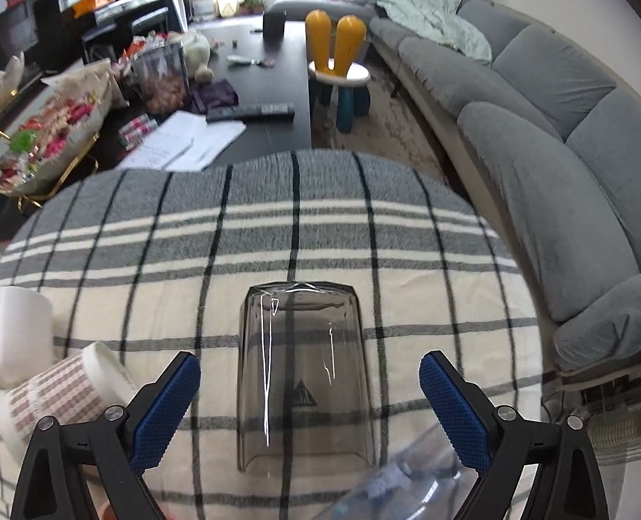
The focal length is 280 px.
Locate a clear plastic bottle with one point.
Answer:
(387,495)

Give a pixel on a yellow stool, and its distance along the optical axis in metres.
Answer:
(337, 73), 0.908 metres

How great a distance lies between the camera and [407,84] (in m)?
1.139

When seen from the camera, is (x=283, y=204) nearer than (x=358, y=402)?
No

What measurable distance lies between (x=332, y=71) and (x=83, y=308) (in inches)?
43.22

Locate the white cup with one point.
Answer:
[19,336]

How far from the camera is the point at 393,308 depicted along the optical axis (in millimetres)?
193

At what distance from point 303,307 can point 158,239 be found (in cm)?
13.0

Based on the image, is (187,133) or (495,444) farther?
(187,133)

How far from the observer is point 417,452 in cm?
14.3

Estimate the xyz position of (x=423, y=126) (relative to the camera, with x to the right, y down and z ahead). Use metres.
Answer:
(0.516, -0.671, 1.223)

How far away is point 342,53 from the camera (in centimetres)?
82.0

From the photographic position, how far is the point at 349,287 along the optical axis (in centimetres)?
19.7

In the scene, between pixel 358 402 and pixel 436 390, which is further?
pixel 358 402

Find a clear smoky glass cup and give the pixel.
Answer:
(305, 377)

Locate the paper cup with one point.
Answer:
[64, 395]

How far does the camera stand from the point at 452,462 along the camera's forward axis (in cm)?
13.9

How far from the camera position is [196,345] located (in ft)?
0.540

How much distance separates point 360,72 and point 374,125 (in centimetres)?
28.4

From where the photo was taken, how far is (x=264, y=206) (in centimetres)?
22.4

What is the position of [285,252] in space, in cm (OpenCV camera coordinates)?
(-2.5, -0.6, 20.5)

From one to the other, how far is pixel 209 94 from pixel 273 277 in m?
0.483
